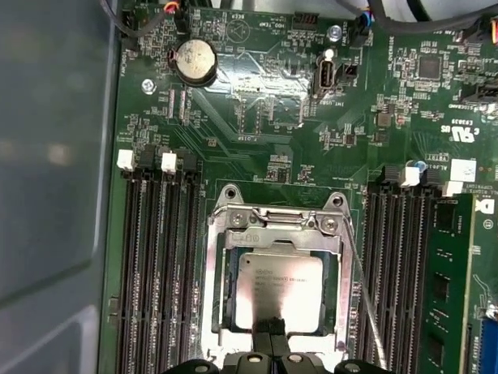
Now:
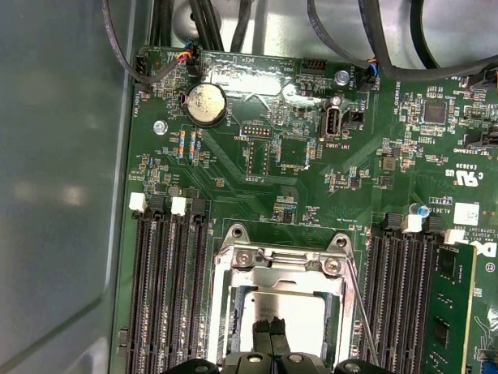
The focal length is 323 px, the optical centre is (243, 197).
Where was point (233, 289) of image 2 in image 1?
[227, 251]
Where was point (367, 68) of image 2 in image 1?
[361, 16]
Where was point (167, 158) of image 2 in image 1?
[156, 118]
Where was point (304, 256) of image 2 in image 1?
[300, 215]
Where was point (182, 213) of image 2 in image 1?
[172, 171]
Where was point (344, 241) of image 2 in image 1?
[340, 200]
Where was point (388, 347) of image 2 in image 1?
[388, 307]
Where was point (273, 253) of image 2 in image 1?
[268, 213]
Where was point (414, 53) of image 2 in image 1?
[406, 9]
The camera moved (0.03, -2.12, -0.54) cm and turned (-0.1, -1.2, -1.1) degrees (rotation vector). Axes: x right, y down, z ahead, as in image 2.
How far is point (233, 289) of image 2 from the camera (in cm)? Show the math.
Match in image 1: (227, 251)
Lens distortion: small
With the camera's turn undone = (227, 251) rotated by (0.1, 1.2, 1.1) degrees = (233, 250)
Parallax in y = 250 - 289 = -39 px
Pixels from centre = 250 - 197 = 53 px
Depth = (focal length * move down - pixels from centre * move ahead) / parallax = (323 * (-2.12) - 53 * (-0.54)) / (-39) = (-684.76 - (-28.62)) / (-39) = -656.14 / (-39) = 16.8 cm
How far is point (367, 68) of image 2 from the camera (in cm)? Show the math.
Match in image 1: (361, 16)
Lens distortion: small
With the camera's turn undone = (361, 16) rotated by (0.1, 1.2, 1.1) degrees = (372, 16)
Parallax in y = 16 - 68 = -52 px
Pixels from centre = 16 - 197 = -181 px
Depth = (focal length * move down - pixels from centre * move ahead) / parallax = (323 * (-2.12) - (-181) * (-0.54)) / (-52) = (-684.76 - 97.74) / (-52) = -782.5 / (-52) = 15.0 cm
